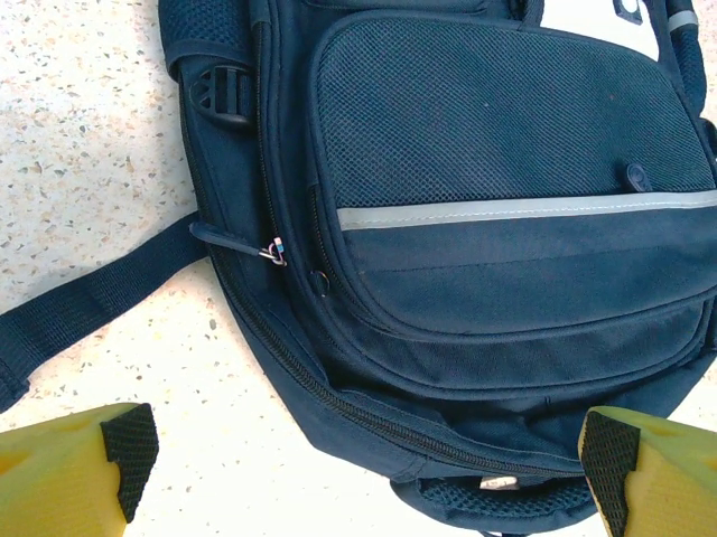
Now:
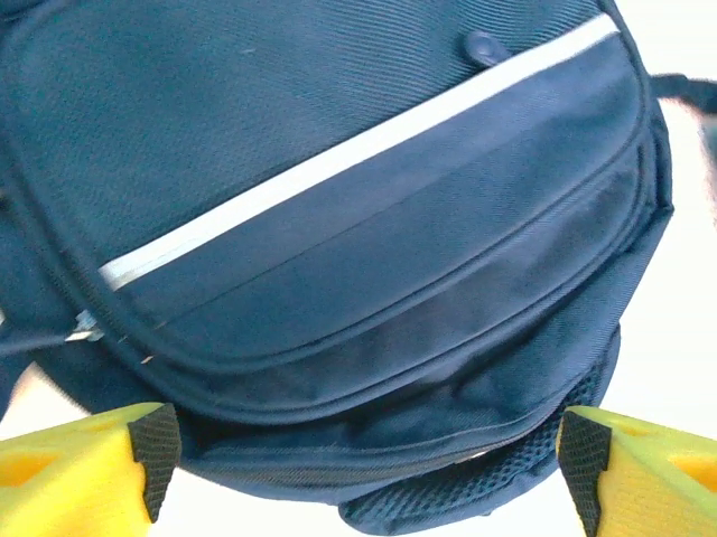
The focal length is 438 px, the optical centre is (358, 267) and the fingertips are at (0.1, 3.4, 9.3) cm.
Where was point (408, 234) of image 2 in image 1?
[549, 284]
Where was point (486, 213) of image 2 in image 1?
[603, 293]
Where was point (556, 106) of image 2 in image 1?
[672, 239]
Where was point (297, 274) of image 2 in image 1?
[467, 278]
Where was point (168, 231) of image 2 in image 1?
[392, 205]
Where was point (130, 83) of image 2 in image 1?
[403, 91]
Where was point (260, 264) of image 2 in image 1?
[446, 259]
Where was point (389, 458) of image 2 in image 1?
[482, 450]
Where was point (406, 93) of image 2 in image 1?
[576, 183]
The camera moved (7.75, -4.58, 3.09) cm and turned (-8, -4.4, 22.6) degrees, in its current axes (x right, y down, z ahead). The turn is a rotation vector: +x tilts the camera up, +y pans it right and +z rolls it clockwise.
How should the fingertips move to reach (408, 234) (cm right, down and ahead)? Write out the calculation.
Match in image 1: (549, 284)
Lens distortion: small
With the camera's turn undone = (549, 284) rotated by (8, 4.4, -22.6) degrees = (572, 138)
Disparity in x = 572 − 408 = 164 px
Pixels from centre = 572 − 358 = 214 px
Depth = (focal length × move right − pixels from centre × move ahead) / disparity = (438 × 7.75 − 214 × 3.09) / 164 = (3394.5 − 661.26) / 164 = 2733.24 / 164 = 16.7 cm
Right of the camera = (x − centre x) × depth / focal length = (408 − 358) × 16.7 / 438 = 1.9 cm
Down from the camera = (y − centre y) × depth / focal length = (234 − 267) × 16.7 / 438 = -1.3 cm
Offset = (right, down, depth) − fingertips = (1.9, -1.3, 16.7) − (0.1, 3.4, 9.3) = (1.8, -4.7, 7.4) cm
Between the fingers? no
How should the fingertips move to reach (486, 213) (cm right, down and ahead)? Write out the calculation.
Match in image 1: (603, 293)
Lens distortion: small
With the camera's turn undone = (603, 293) rotated by (8, 4.4, -22.6) degrees = (631, 124)
Disparity in x = 631 − 486 = 145 px
Pixels from centre = 631 − 358 = 273 px
Depth = (focal length × move right − pixels from centre × move ahead) / disparity = (438 × 7.75 − 273 × 3.09) / 145 = (3394.5 − 843.57) / 145 = 2550.93 / 145 = 17.6 cm
Right of the camera = (x − centre x) × depth / focal length = (486 − 358) × 17.6 / 438 = 5.1 cm
Down from the camera = (y − centre y) × depth / focal length = (213 − 267) × 17.6 / 438 = -2.2 cm
Offset = (right, down, depth) − fingertips = (5.1, -2.2, 17.6) − (0.1, 3.4, 9.3) = (5.0, -5.6, 8.3) cm
Between the fingers? no
